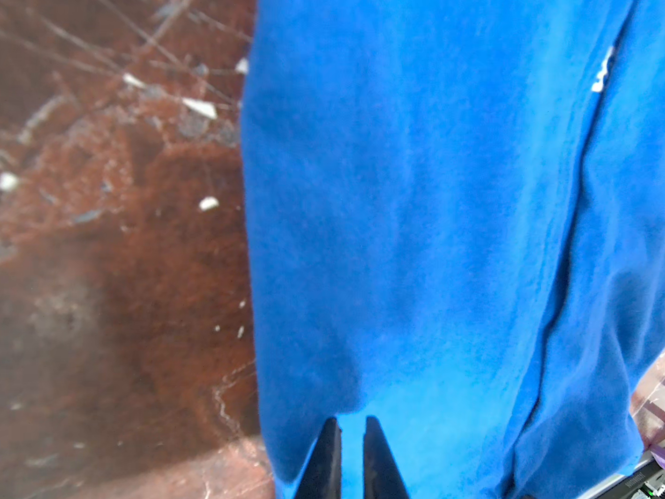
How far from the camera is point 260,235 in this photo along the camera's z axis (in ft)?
0.238

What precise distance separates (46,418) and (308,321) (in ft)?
0.196

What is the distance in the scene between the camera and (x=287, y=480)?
0.100 metres

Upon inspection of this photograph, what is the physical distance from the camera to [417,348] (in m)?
0.101

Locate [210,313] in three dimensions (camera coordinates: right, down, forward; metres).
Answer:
(-0.029, 0.014, 0.077)

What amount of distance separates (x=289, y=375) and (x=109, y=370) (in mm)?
41

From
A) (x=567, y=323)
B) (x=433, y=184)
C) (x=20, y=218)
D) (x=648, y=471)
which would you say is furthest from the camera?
(x=648, y=471)

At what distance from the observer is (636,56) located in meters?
0.088

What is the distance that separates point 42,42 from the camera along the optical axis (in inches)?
2.04

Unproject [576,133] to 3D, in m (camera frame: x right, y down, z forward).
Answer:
(0.075, -0.033, 0.092)

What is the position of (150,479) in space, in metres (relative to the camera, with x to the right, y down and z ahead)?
(-0.049, 0.058, 0.087)

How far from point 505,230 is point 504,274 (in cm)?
1.6

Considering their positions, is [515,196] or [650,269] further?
[650,269]

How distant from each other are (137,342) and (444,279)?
0.269 ft

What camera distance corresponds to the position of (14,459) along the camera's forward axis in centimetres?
7.2

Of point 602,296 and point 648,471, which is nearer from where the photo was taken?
point 602,296

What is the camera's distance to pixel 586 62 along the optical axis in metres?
0.084

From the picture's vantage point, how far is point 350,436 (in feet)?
0.342

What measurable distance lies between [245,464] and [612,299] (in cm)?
16.2

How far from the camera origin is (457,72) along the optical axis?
0.074 metres

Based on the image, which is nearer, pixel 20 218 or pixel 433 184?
pixel 20 218

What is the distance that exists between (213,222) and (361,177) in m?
0.034

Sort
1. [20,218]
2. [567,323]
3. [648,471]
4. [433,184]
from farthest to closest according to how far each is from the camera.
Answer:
[648,471], [567,323], [433,184], [20,218]
